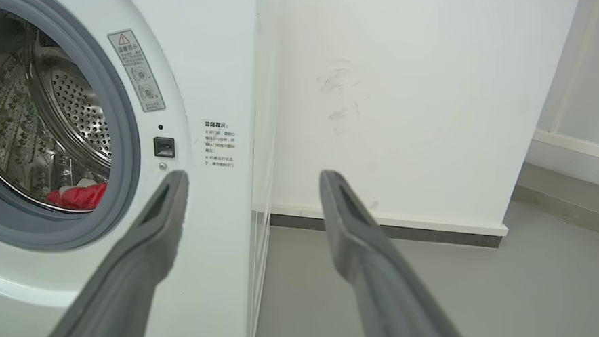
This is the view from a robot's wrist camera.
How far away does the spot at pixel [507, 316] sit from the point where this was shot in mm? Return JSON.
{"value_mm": 840}
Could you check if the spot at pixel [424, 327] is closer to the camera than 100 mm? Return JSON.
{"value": true}
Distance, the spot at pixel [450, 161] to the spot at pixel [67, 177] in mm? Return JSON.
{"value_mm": 979}
